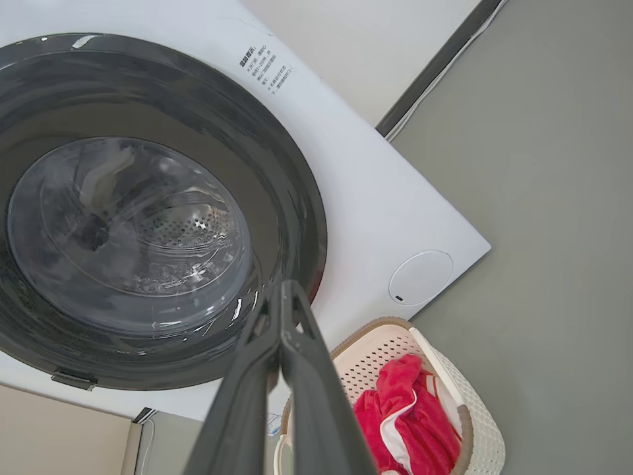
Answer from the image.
| the spot at pixel 10,107 → the spot at pixel 184,200 length (cm) | 19.8 |
| larger camera distance the spot at pixel 211,365 or the spot at pixel 84,144 | spot at pixel 211,365 |
| lens-to-spot at pixel 10,107 distance (cm) | 25.4 |
